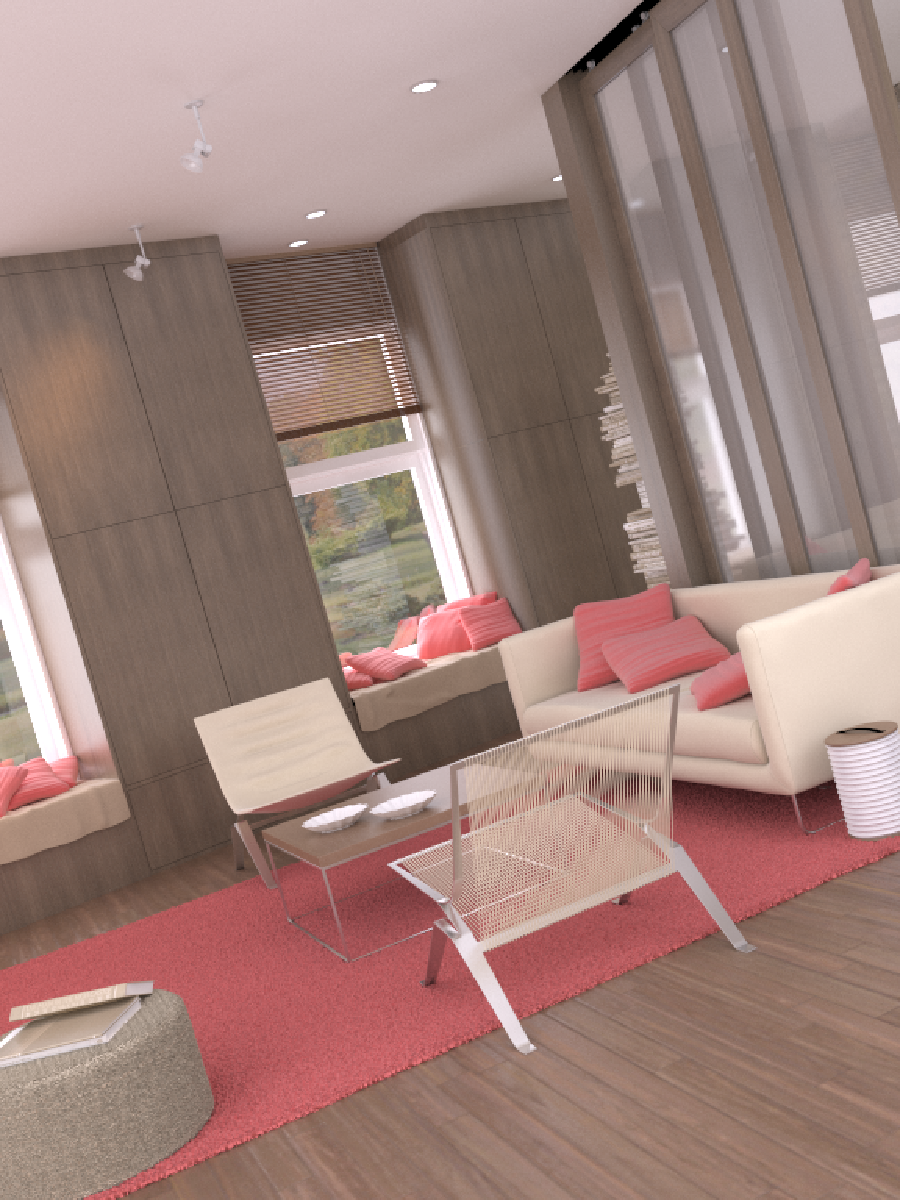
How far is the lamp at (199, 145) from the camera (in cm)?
558.1
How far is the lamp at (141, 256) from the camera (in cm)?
713.2
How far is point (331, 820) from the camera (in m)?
4.986
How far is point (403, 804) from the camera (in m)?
4.888
